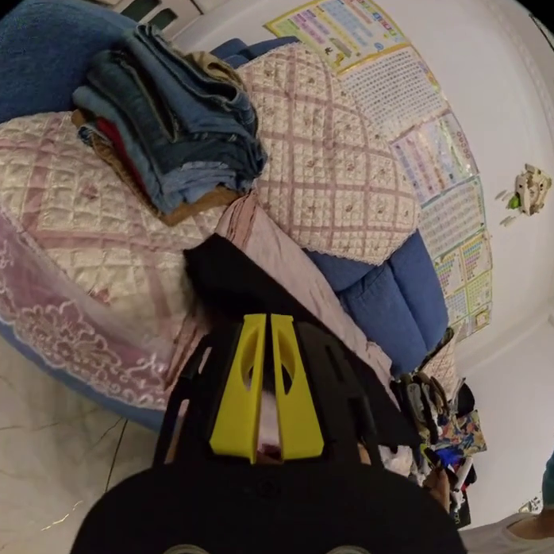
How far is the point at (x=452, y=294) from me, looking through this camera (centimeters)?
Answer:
265.5 centimeters.
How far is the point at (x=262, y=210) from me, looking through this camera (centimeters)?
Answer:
123.8 centimeters.
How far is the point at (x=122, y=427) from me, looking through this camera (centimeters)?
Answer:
83.4 centimeters.
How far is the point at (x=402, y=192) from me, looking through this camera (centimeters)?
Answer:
138.8 centimeters.
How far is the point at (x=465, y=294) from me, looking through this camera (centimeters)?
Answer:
265.2 centimeters.
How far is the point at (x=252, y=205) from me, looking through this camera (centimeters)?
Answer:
114.8 centimeters.
